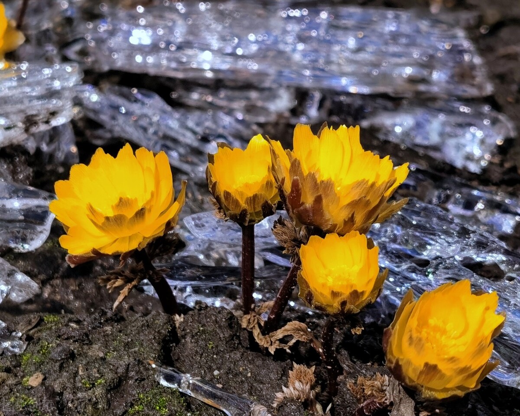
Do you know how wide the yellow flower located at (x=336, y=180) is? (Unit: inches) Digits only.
1.5

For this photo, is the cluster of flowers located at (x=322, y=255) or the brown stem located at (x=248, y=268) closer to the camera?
cluster of flowers

